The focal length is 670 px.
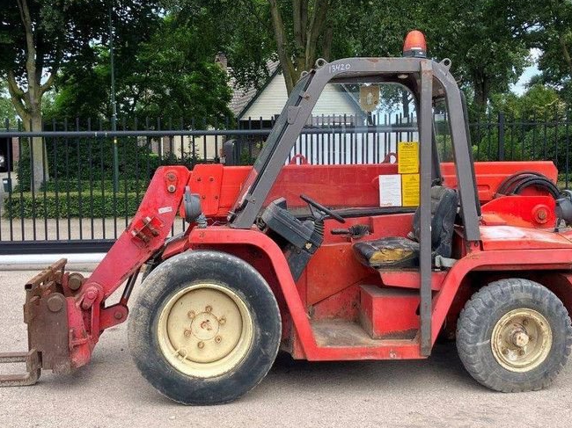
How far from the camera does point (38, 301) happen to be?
4410mm

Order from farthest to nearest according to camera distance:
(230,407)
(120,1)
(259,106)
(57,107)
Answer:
(259,106) → (57,107) → (120,1) → (230,407)

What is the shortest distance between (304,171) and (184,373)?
1.80 m

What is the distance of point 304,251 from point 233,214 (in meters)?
0.58

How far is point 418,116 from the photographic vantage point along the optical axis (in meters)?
4.81

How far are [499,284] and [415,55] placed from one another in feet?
5.42

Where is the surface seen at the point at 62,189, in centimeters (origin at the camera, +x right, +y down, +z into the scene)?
(-439, -48, 1288)

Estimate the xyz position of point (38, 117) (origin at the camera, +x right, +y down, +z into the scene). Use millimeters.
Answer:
(-7279, -2845, 19203)

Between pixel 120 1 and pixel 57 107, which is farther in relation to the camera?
pixel 57 107

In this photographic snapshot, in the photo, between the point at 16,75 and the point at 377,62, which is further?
the point at 16,75

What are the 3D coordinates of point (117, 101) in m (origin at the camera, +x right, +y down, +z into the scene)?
(-5.90, -3.94, 22.95)

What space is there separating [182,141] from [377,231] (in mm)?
5418

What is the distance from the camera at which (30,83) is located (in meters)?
18.8

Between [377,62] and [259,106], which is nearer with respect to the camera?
[377,62]

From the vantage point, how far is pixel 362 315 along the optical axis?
4784mm

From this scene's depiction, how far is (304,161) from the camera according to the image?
5.36 m

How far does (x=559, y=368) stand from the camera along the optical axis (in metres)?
4.60

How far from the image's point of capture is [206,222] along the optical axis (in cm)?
479

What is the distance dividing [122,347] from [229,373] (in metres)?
1.72

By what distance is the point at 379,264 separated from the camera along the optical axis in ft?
14.9

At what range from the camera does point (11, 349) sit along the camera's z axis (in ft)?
18.6

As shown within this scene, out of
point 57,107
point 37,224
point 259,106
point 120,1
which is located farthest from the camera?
point 259,106

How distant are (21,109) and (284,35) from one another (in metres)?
8.79
